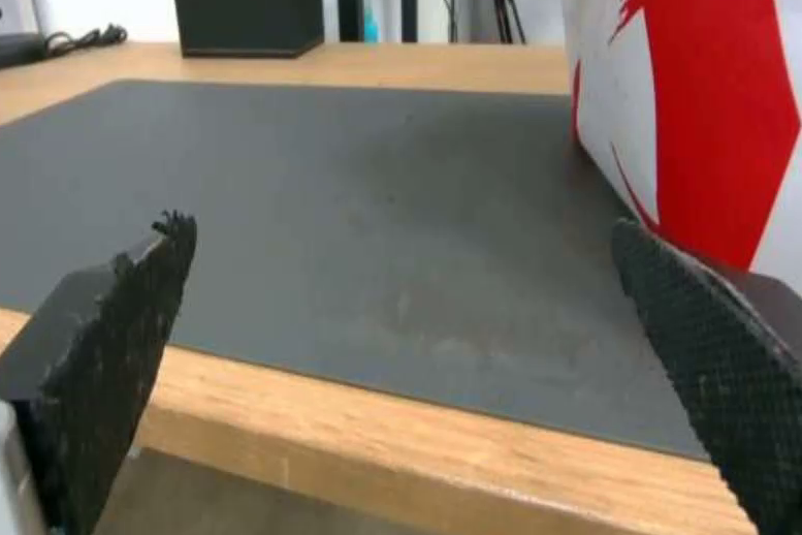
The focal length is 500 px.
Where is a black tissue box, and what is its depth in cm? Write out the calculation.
Location: (249, 11)
Opposite edges: (176, 17), (323, 8)
Apparent size = sqrt((323 - 176)^2 + (17 - 8)^2) = 147 px
Actual size: about 23.0 cm
Distance from the camera = focal length * actual size / apparent size = 500 * 23.0 / 147 = 78.2 cm
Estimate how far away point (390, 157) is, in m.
0.42
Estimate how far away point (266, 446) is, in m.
0.21
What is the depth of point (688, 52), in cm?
20.1
